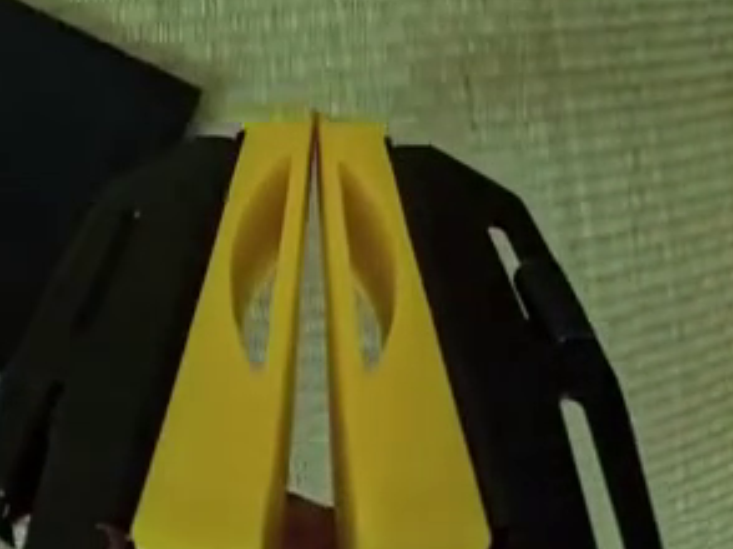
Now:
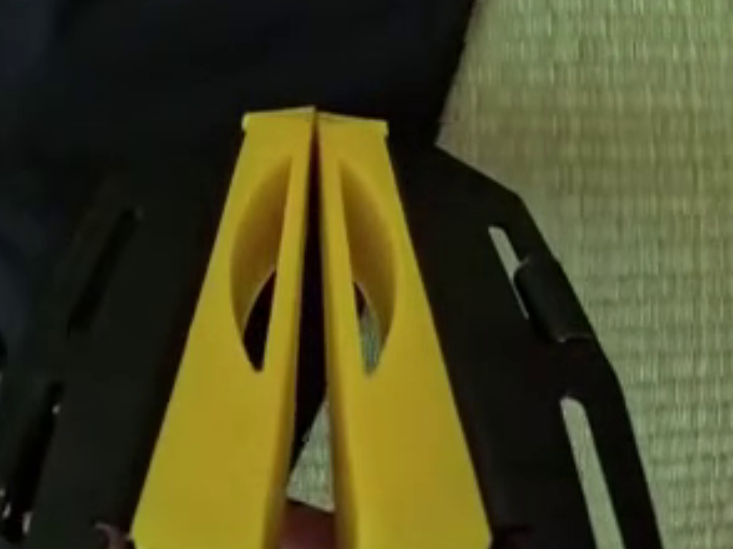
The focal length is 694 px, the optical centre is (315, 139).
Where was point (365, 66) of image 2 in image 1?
[53, 211]
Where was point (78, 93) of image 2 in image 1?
out of view
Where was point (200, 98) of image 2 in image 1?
out of view
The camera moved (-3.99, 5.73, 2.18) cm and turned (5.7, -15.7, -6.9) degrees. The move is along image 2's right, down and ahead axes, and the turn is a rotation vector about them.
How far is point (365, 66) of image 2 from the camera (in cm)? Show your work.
Match in image 1: (53, 211)
Lens distortion: too large to triangulate
Depth ~ 19.5 cm
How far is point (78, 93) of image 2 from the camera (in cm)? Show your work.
Match in image 1: out of view, so can't triangulate
Depth ~ 19.8 cm
